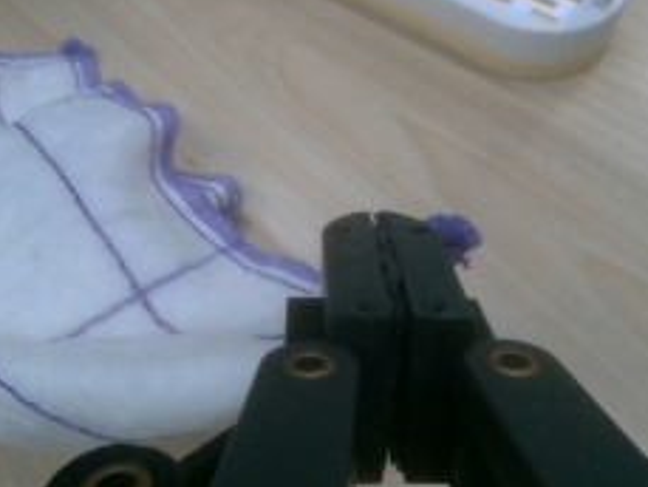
Q1. how far between point column 340, row 244 and point column 643, row 196
a: 16.5cm
b: 32.1cm
c: 62.4cm
d: 8.5cm
A1. a

Q2. how far between point column 349, row 281 and point column 372, row 205
a: 110.4cm
b: 28.2cm
c: 14.3cm
d: 55.8cm
A2. c

Q3. how far between point column 261, row 60 and point column 589, row 58
a: 1.5cm
b: 6.5cm
c: 3.1cm
d: 13.7cm
A3. d

Q4. Point column 349, row 281 — depth?
a: 38.6cm
b: 18.2cm
c: 8.6cm
d: 4.0cm
A4. c

Q5. Please compare point column 261, row 60 and point column 372, row 205 and say which is nearer to the camera.
a: point column 261, row 60
b: point column 372, row 205
A5. b

Q6. closer one? point column 459, row 324 / point column 589, row 58
a: point column 589, row 58
b: point column 459, row 324
A6. b

